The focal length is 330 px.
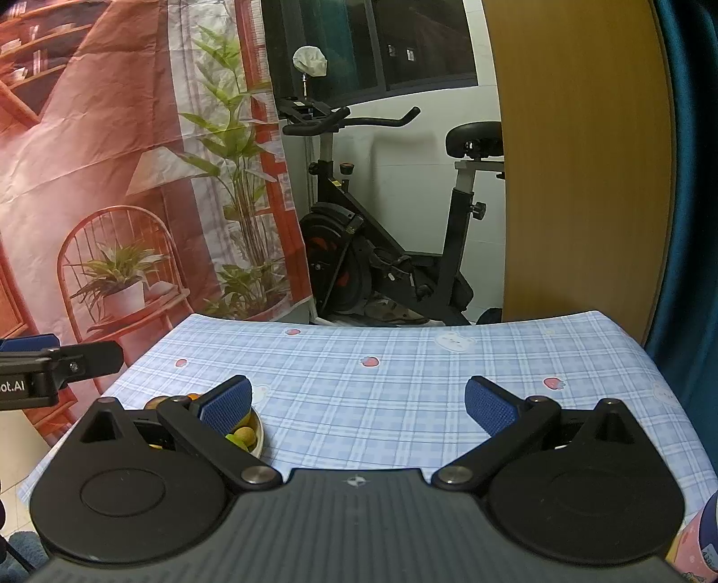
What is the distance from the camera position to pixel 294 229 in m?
1.27

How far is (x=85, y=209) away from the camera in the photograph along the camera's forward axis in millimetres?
684

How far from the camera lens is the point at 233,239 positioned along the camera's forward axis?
43.10 inches

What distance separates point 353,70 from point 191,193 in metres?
1.06

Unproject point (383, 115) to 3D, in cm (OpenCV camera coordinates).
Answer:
(11.7, -75.2, 125.9)

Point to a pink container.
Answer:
(693, 547)

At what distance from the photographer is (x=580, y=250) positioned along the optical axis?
476mm

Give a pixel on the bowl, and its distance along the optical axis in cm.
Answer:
[259,431], 35.6 cm

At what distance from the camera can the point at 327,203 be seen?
129.5 cm

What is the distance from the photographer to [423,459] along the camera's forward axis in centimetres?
31.8

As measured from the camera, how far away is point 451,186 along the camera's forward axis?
1.22m

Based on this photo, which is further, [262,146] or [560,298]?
[262,146]

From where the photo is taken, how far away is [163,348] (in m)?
0.60

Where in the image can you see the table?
(404,359)

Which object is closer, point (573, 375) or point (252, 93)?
point (573, 375)

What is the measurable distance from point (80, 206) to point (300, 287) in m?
0.90

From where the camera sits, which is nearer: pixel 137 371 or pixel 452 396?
pixel 452 396

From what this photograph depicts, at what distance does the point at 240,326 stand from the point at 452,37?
130.3cm

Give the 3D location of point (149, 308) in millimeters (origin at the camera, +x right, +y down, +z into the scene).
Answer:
(-648, 47, 906)

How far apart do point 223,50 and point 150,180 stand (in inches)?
20.85
